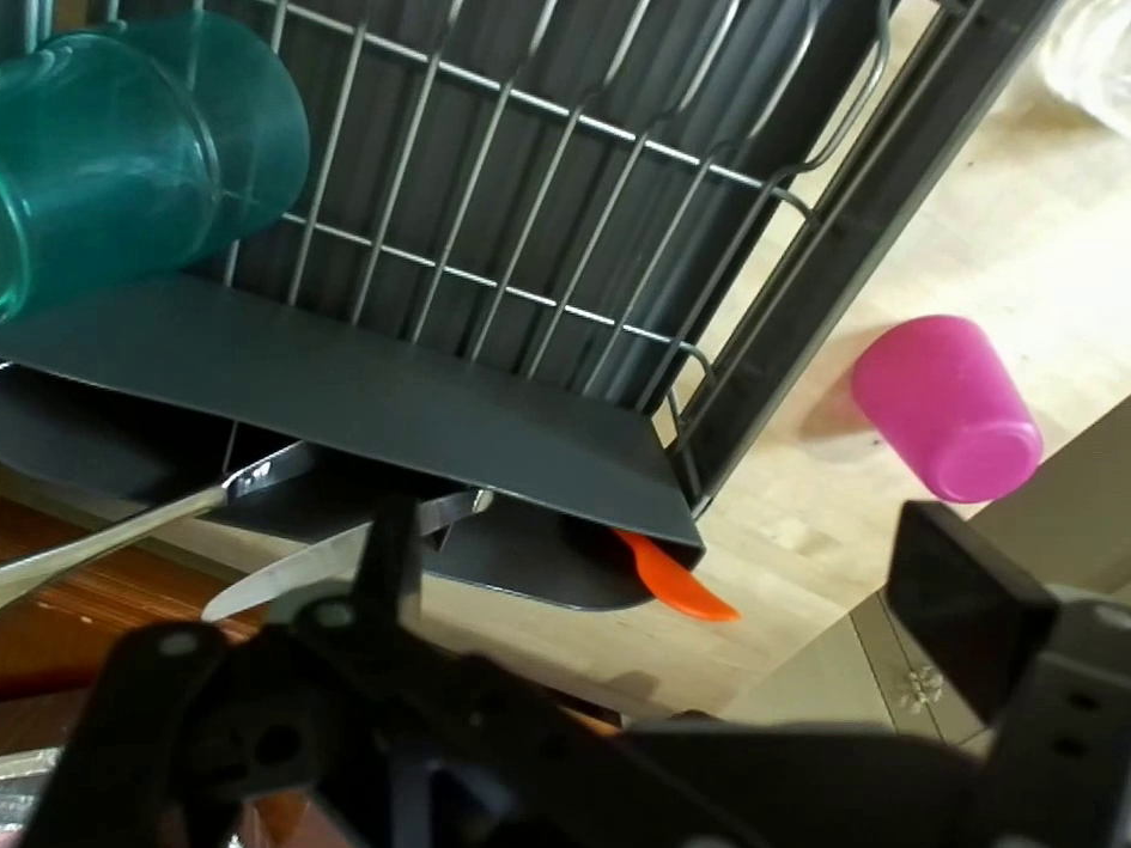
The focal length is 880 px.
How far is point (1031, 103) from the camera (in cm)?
40.7
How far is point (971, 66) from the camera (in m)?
0.306
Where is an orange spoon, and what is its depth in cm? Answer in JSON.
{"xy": [668, 581], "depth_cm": 36.6}
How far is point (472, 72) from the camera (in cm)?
35.4
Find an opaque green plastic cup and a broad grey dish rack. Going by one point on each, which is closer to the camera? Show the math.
Opaque green plastic cup: at (56, 175), depth ≈ 24.7 cm
Broad grey dish rack: at (450, 327), depth ≈ 42.7 cm
Comparison: 24.7 < 42.7
Closer: opaque green plastic cup
